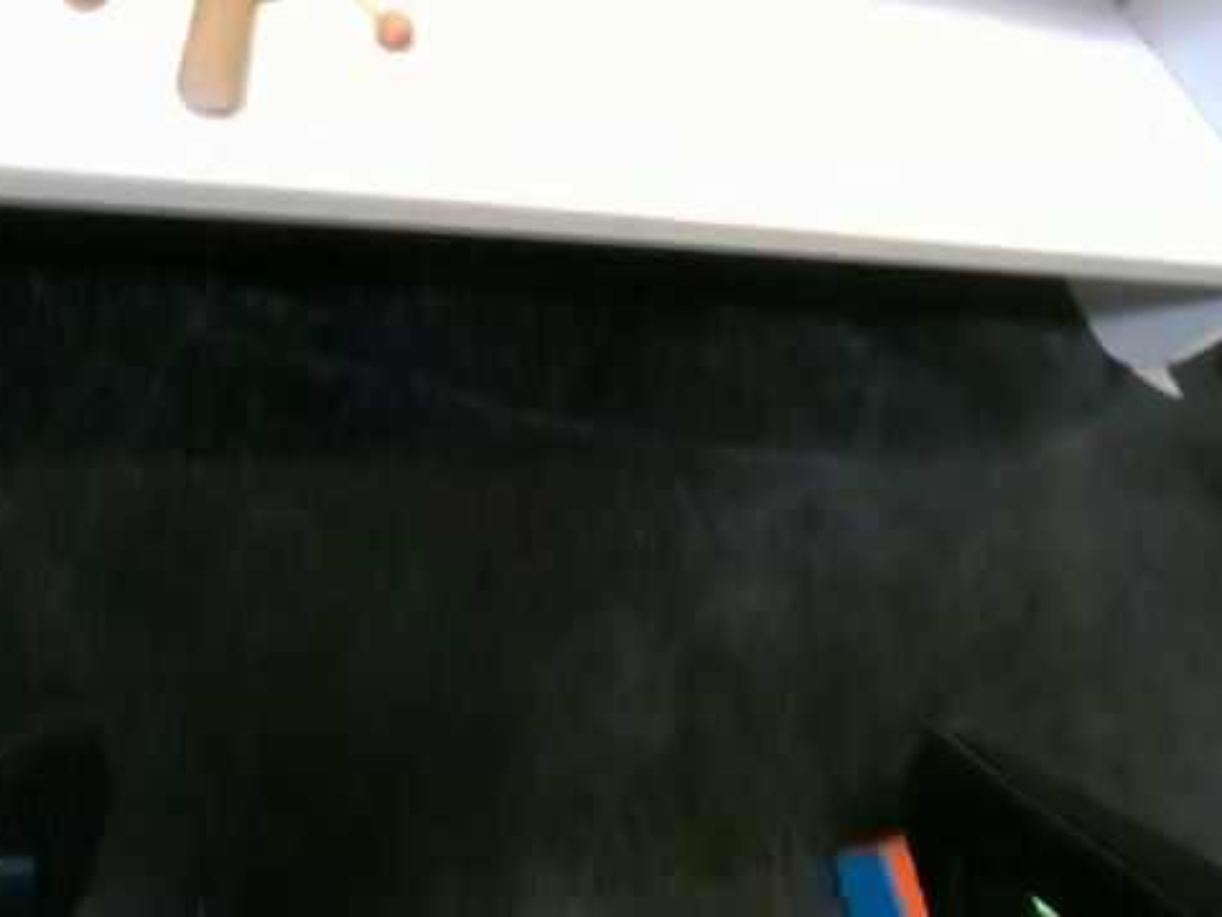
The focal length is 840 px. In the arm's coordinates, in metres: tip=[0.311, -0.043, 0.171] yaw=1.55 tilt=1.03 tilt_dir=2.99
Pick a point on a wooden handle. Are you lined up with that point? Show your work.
Wooden handle: at (215, 64)
Spot straight below the gripper: (383, 846)
Gap right in the picture ≈ -0.077 m
Gap up in the picture ≈ 0.192 m
Picture right, in the arm's axes = (cos(yaw), sin(yaw)) = (cos(1.55), sin(1.55)) = (0.021, 1.000)
Picture up, in the arm's axes = (-sin(yaw), cos(yaw)) = (-1.000, 0.021)
Move = gap right * picture right + gap up * picture up = -0.077 * (0.021, 1.000) + 0.192 * (-1.000, 0.021) = (-0.194, -0.073) m
New position = tip + move = (0.311, -0.043) + (-0.194, -0.073) = (0.117, -0.116) m
Length of the move = sqrt((-0.194)^2 + (-0.073)^2) = 0.207 m
Lined up (within 0.02 m)? 0.207 >= 0.02, so no
